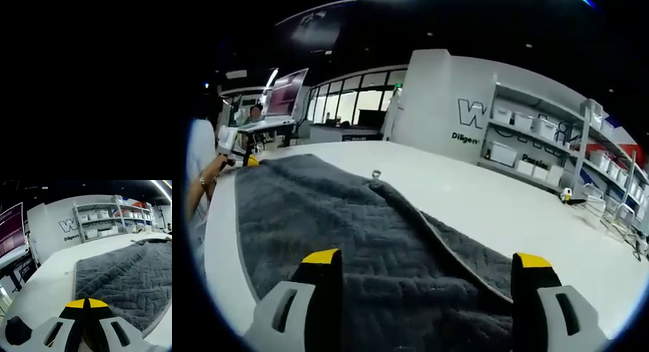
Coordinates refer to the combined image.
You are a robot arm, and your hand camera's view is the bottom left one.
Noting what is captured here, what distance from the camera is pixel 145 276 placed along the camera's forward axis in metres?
0.124

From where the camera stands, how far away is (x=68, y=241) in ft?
8.491

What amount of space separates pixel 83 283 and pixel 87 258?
0.159 m

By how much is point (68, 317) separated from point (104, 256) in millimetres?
255

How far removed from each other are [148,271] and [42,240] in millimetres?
2827

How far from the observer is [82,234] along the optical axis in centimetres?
203.5

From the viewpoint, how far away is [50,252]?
2480mm

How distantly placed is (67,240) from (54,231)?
602 mm

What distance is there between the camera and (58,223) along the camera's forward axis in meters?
2.264

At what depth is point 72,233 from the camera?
99.01 inches

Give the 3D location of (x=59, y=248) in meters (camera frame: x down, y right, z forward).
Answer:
(-0.623, -0.970, 2.557)

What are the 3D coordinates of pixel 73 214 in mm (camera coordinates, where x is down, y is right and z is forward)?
(-1880, -462, 2268)

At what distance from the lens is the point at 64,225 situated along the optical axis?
2345mm

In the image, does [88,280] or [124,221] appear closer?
[88,280]

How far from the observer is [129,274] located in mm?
148

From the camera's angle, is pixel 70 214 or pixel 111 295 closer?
pixel 111 295

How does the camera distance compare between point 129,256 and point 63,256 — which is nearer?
point 129,256
